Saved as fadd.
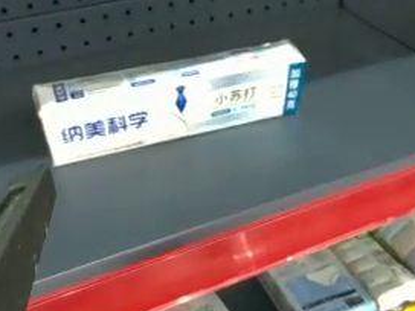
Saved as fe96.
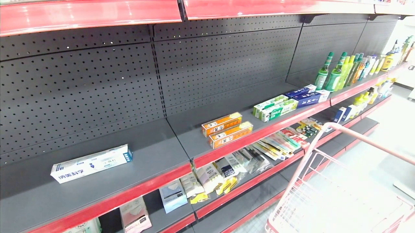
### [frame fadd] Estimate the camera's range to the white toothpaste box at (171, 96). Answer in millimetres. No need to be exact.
408 millimetres

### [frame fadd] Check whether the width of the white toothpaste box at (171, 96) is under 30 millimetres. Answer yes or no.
no

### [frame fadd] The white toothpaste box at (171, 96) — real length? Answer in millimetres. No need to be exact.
222 millimetres

